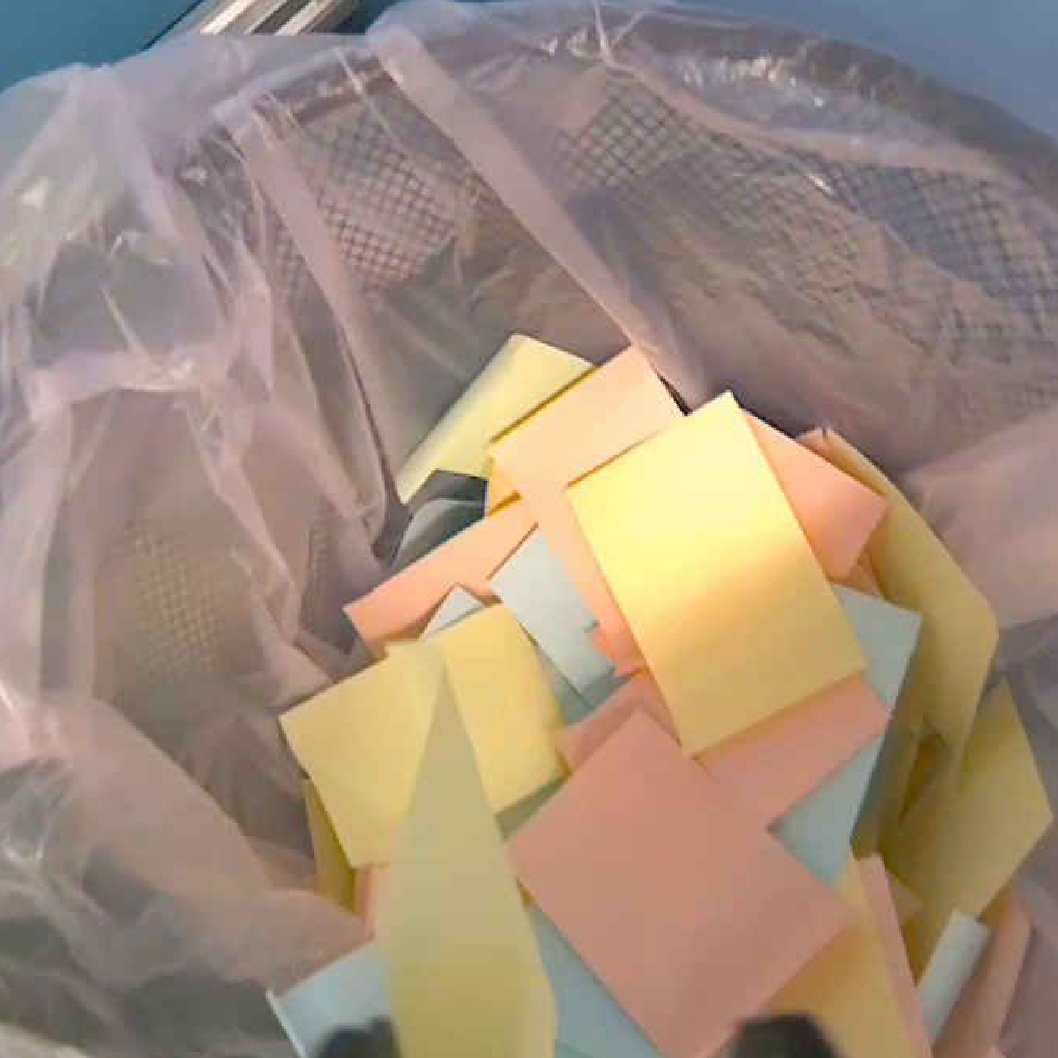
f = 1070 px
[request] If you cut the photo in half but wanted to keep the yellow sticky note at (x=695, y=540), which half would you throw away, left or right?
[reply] left
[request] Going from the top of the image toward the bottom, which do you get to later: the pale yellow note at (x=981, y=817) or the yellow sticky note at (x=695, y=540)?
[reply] the pale yellow note
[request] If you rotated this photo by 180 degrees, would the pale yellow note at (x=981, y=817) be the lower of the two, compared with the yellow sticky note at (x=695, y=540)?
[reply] no
